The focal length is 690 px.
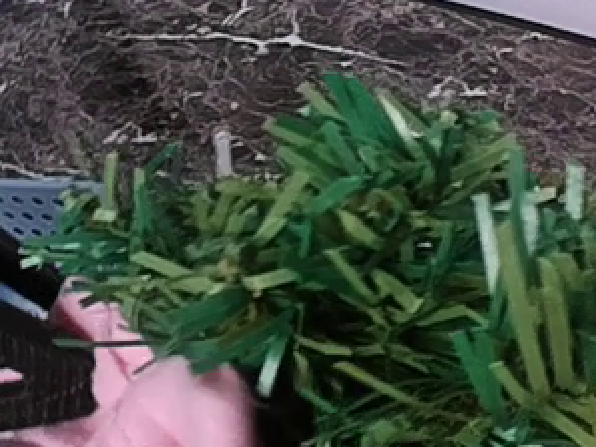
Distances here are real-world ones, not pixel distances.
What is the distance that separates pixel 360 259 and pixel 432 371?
16mm

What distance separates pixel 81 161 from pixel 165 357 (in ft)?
1.48

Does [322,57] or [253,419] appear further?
[322,57]

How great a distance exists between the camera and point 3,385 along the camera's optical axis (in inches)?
5.29

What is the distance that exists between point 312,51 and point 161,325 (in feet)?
1.59

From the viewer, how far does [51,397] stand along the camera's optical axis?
13.4 cm

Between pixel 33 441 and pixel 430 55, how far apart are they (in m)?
0.45

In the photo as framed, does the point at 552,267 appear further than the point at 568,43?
No

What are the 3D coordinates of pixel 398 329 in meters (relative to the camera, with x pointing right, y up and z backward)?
(0.012, -0.013, -0.082)

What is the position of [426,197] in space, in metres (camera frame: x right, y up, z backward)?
(0.017, 0.003, -0.089)

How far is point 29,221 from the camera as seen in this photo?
0.41m

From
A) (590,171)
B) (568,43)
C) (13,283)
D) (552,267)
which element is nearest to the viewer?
(552,267)

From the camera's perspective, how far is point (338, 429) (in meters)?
0.08

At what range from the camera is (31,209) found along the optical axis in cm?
39.9

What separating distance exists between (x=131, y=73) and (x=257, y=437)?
0.52 m

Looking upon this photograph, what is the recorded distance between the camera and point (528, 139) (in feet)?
1.51

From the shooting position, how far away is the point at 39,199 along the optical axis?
15.53 inches

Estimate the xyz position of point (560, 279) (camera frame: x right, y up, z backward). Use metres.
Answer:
(0.031, -0.007, -0.077)

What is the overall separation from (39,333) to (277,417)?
0.07 metres

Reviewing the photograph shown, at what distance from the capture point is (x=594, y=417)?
0.266 feet

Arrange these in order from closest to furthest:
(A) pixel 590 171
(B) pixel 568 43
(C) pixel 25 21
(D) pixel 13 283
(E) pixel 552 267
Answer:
(E) pixel 552 267
(D) pixel 13 283
(A) pixel 590 171
(B) pixel 568 43
(C) pixel 25 21

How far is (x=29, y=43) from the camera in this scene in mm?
618

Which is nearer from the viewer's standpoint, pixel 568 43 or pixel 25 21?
pixel 568 43
